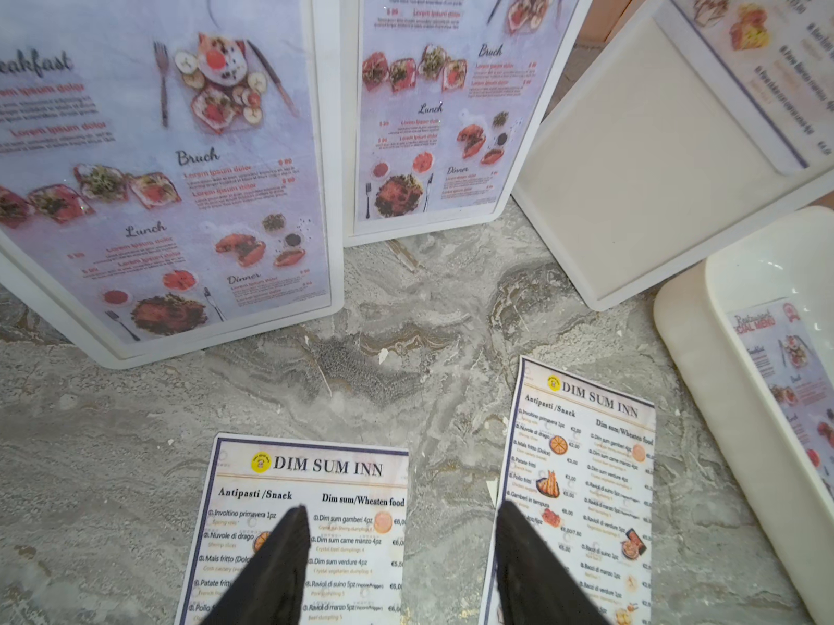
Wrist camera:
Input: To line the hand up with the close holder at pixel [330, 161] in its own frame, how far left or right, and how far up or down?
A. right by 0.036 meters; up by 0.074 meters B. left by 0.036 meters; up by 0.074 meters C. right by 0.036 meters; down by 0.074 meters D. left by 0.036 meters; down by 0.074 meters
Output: B
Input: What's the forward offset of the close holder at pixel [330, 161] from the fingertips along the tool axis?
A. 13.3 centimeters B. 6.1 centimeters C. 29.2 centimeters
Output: A
